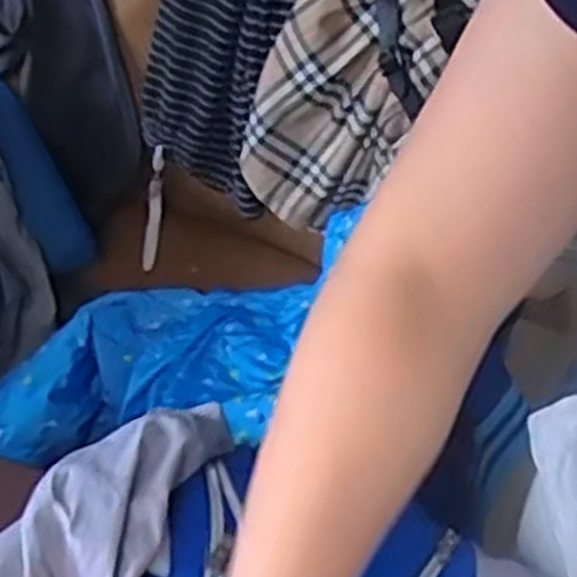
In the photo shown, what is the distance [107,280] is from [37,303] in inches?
4.43

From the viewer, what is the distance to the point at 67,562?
50.8 cm

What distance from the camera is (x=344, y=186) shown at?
973 millimetres

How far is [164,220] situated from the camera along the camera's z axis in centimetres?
111.8

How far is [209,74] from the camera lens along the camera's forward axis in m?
0.972

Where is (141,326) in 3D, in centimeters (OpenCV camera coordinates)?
(-15.7, 4.1, 101.3)

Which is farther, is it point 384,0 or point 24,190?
point 24,190

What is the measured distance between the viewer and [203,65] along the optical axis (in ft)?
3.176

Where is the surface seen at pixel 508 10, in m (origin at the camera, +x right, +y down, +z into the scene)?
(0.077, -0.097, 0.329)

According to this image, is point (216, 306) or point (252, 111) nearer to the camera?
point (252, 111)

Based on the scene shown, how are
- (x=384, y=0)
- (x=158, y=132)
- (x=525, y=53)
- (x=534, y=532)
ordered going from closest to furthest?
(x=525, y=53) → (x=534, y=532) → (x=384, y=0) → (x=158, y=132)

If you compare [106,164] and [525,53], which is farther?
[106,164]

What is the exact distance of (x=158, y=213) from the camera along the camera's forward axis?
1116 mm

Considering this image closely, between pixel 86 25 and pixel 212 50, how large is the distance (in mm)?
158

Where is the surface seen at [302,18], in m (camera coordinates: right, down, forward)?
(0.013, -0.258, 0.896)

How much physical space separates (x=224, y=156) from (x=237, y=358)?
0.219 metres

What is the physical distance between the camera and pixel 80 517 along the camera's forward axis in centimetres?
52.1

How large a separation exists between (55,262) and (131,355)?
0.162m

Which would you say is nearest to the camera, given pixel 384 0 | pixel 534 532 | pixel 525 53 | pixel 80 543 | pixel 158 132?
pixel 525 53

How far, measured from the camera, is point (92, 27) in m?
1.020

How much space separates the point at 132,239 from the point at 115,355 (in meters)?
0.187

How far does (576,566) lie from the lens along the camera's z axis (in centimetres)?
48.5

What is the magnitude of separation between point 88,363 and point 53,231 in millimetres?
193
